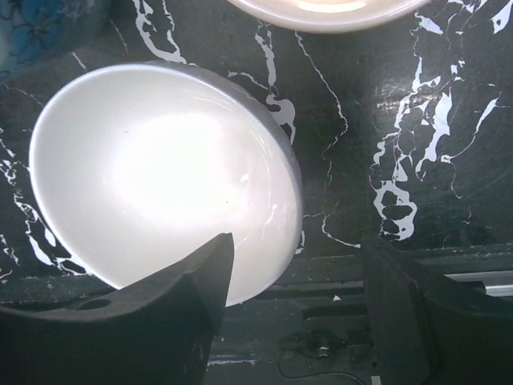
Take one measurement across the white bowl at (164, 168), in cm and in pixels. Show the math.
True size ≈ 11.3 cm
Edges: (29, 157), (301, 200)
Size in the image = sqrt((301 - 29)^2 + (200 - 157)^2) = 275 px
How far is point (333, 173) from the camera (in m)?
0.207
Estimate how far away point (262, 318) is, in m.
0.270
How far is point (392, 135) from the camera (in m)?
0.194
